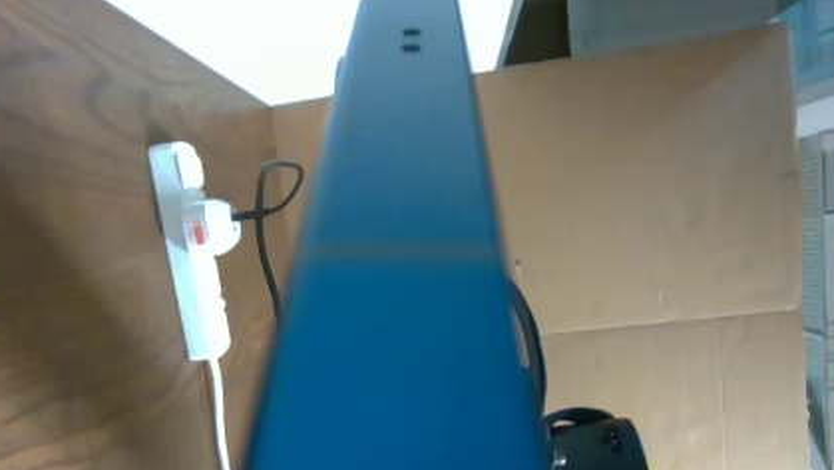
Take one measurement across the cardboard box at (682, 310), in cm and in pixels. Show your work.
Real size ≈ 36.9 cm
Edge pixels: (544, 333), (799, 292)
Apparent size = √((799 - 544)² + (333 - 292)²) = 258 px
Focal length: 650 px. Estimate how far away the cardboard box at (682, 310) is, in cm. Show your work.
Distance = focal length · real size / apparent size = 650 · 36.9 / 258 = 93.0 cm
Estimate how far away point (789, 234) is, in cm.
92.0
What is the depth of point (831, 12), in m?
2.788
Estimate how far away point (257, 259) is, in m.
0.891
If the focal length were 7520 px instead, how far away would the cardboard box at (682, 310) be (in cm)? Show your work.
Distance = focal length · real size / apparent size = 7520 · 36.9 / 258 = 1075.5 cm
